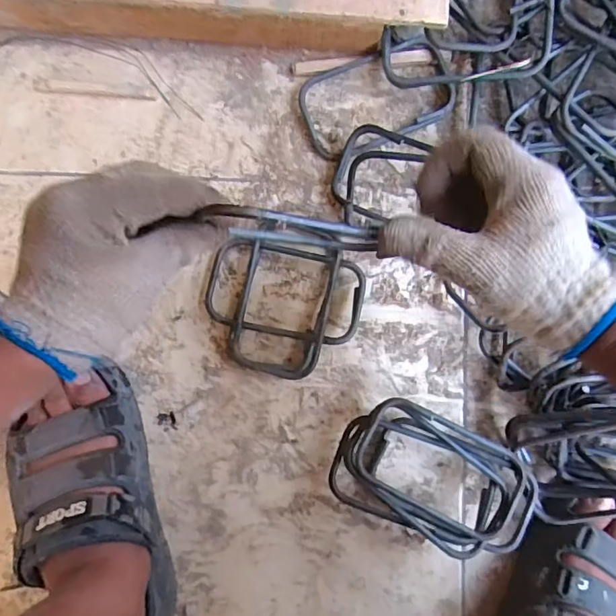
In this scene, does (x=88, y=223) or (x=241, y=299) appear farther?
(x=241, y=299)

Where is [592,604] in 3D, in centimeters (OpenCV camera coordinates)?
(23.7, 24.6, 43.4)

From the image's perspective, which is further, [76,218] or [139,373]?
[139,373]

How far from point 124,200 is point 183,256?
5.0 centimetres

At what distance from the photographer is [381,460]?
0.502 meters

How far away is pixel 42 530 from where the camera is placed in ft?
1.322

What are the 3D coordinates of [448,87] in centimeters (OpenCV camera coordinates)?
(13.6, -21.3, 50.3)

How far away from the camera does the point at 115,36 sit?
1.626 ft

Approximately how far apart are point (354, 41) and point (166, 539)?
49.7 cm

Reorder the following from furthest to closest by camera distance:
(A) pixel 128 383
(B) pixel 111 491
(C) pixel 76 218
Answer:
(A) pixel 128 383 → (B) pixel 111 491 → (C) pixel 76 218

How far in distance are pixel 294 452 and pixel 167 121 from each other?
342mm

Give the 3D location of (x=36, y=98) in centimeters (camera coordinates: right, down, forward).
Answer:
(-25.9, -20.0, 49.9)

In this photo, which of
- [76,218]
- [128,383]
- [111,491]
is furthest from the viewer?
[128,383]

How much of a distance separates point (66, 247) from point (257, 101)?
0.984 feet

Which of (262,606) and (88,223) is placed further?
(262,606)

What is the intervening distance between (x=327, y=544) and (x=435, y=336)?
8.79 inches

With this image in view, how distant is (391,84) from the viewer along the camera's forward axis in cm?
50.8

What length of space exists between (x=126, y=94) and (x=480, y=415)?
46.3 cm

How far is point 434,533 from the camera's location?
0.457m

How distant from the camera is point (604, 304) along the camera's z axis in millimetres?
283

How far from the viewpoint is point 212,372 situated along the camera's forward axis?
499 millimetres

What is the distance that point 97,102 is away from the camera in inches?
19.83

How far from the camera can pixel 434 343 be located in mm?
506
